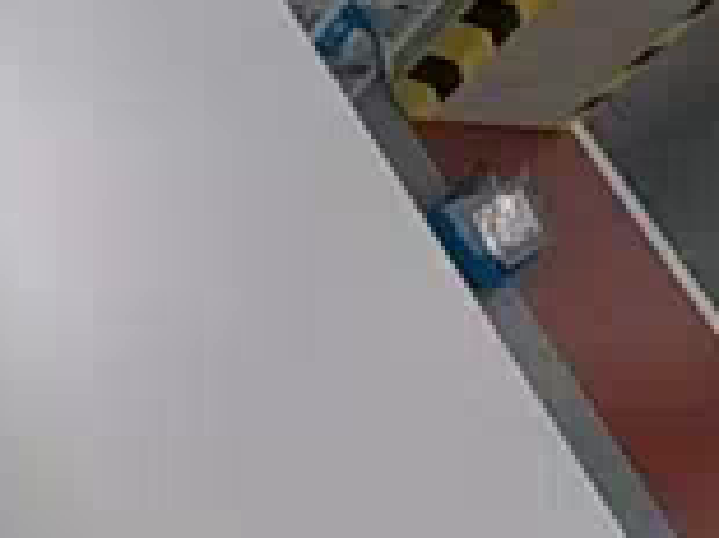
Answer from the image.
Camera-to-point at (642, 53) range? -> 3007 millimetres
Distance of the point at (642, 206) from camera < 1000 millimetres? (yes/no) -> no
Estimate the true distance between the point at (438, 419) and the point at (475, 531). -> 56 millimetres
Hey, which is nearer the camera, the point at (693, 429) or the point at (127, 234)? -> the point at (127, 234)
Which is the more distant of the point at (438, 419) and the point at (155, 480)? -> the point at (438, 419)
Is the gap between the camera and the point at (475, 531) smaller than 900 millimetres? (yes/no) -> yes
